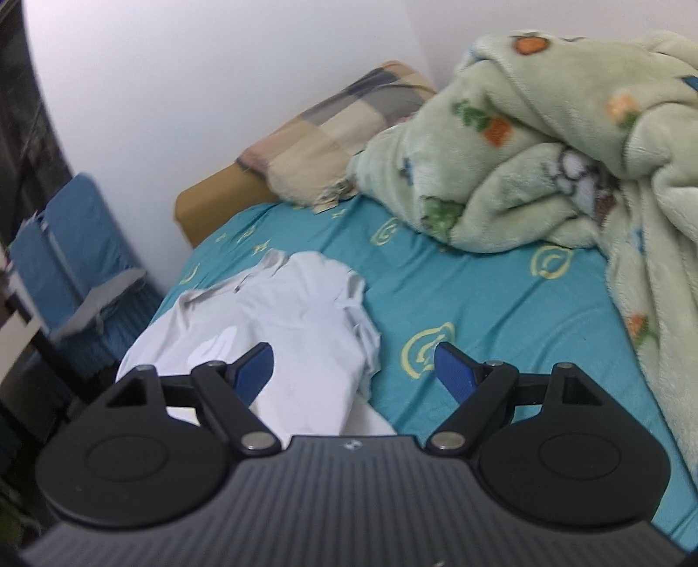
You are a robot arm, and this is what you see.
Operator: Let me know the depth of the spot at pixel (473, 226).
a) 396 mm
b) 604 mm
Robot: a
Operator: Say how far the spot at pixel (562, 283) is from the spot at pixel (163, 117).
a) 641 mm
b) 1305 mm
c) 315 mm
Robot: b
Operator: How far does the spot at pixel (336, 298) sit from the spot at pixel (473, 226)?
a) 108 mm
b) 201 mm
Robot: b
Operator: How far away from the viewer does the spot at pixel (336, 298) sit?
a) 208 mm
b) 419 mm
Robot: b
Operator: Tell me how far into the scene the spot at pixel (163, 117) sits, measured from the camera.
a) 979 mm
b) 4143 mm
c) 8525 mm
d) 2014 mm
Robot: a
